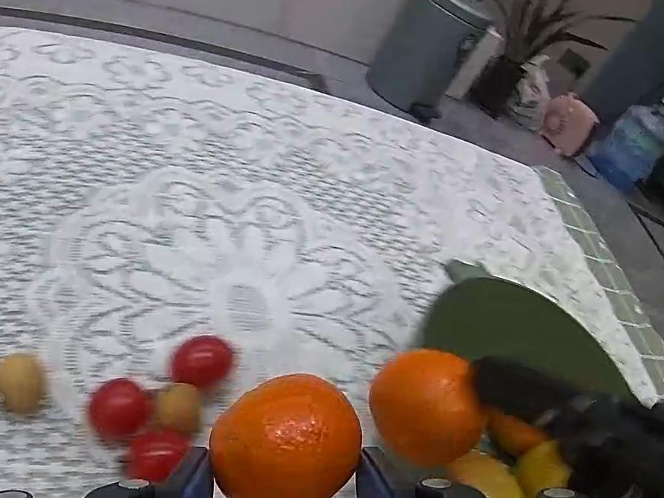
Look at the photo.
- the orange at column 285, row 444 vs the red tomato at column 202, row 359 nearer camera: the orange
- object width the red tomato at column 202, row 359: 3 centimeters
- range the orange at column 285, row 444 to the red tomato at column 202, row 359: 15 centimeters
